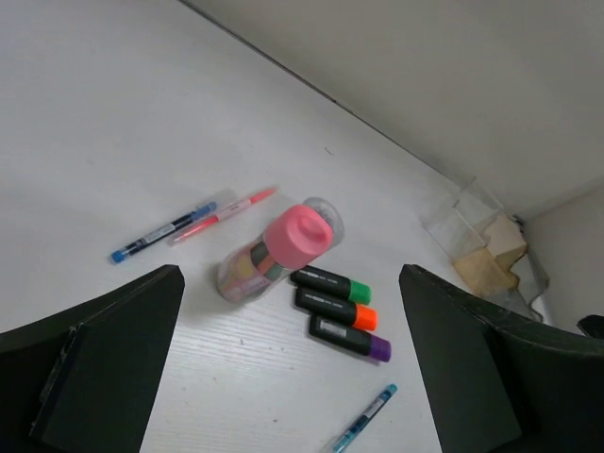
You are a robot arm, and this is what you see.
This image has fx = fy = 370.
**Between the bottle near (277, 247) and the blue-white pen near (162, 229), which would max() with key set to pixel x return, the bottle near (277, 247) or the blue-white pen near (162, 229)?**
The bottle.

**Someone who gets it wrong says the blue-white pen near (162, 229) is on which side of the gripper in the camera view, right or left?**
Right.

